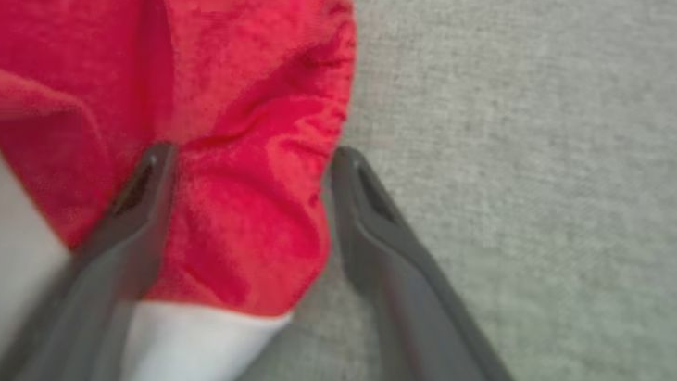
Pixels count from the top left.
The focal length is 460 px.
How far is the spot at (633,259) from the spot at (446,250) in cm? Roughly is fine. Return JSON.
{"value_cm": 3}
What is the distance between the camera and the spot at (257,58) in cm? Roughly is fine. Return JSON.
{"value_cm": 9}
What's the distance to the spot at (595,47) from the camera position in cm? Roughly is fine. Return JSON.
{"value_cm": 12}
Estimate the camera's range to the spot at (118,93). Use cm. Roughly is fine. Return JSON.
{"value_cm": 8}
